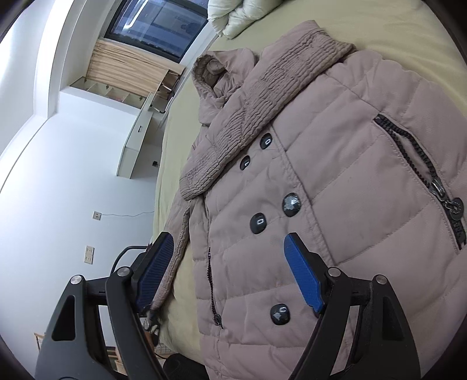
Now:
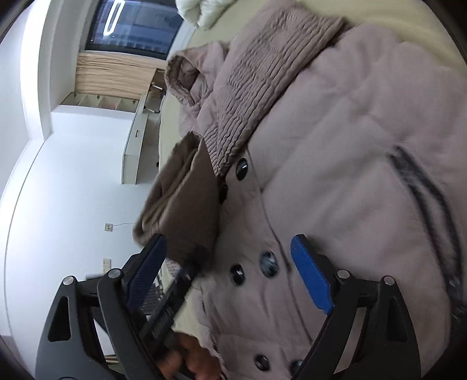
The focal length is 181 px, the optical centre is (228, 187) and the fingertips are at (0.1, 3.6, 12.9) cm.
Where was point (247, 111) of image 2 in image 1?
[277, 96]
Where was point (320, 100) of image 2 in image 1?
[332, 91]
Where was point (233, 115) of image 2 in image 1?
[265, 99]
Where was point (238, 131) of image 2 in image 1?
[268, 110]
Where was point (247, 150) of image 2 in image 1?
[271, 126]
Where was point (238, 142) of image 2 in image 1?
[266, 119]
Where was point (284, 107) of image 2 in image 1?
[305, 96]
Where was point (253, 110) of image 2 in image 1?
[282, 96]
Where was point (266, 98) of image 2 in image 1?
[293, 89]
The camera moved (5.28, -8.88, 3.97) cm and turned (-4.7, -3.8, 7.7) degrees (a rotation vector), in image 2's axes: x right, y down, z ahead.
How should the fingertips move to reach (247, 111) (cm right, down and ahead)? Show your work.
Same point in image 1: (277, 96)
Lens distortion: too large to triangulate
Estimated depth ≈ 21.9 cm
Right of the camera ≈ 2.4 cm
Down from the camera ≈ -9.9 cm
From the fingertips = (right, down, depth) − fingertips = (2.4, -9.9, 21.9) − (0.1, 3.6, 12.9) = (2.3, -13.5, 9.0) cm
Would the fingertips close on that exact spot? no
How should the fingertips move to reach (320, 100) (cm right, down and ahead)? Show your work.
Same point in image 1: (332, 91)
Lens distortion: too large to triangulate
Estimated depth ≈ 12.8 cm
Right of the camera ≈ 8.0 cm
Down from the camera ≈ -7.5 cm
From the fingertips = (right, down, depth) − fingertips = (8.0, -7.5, 12.8) − (0.1, 3.6, 12.9) = (7.9, -11.1, -0.1) cm
Would the fingertips close on that exact spot? no
